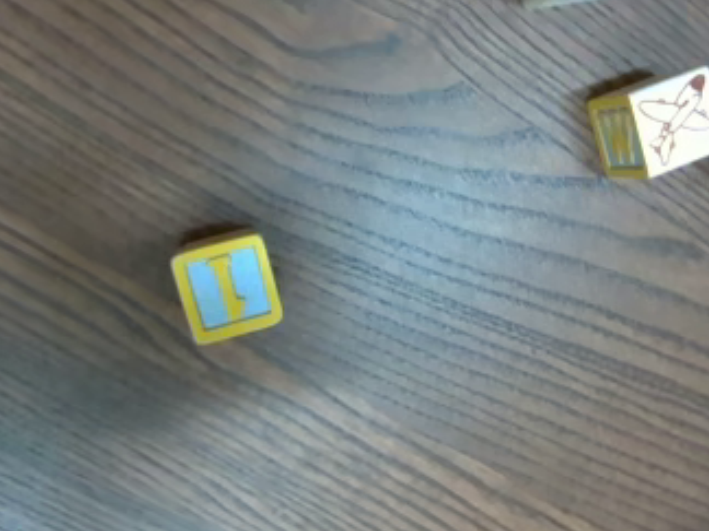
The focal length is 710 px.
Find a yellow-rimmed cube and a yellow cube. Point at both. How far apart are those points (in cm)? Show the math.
Yellow-rimmed cube: pixel (222, 274), depth ≈ 22.4 cm
Yellow cube: pixel (655, 123), depth ≈ 23.7 cm
Difference across the image ≈ 15.2 cm
Depth difference = 23.7 − 22.4 = 1.3 cm
Straight-line distance = √(difference across the image² + depth difference²) = √(15.2² + 1.3²) = 15.3 cm
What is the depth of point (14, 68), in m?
0.233
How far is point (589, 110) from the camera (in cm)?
26.2
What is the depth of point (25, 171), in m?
0.239
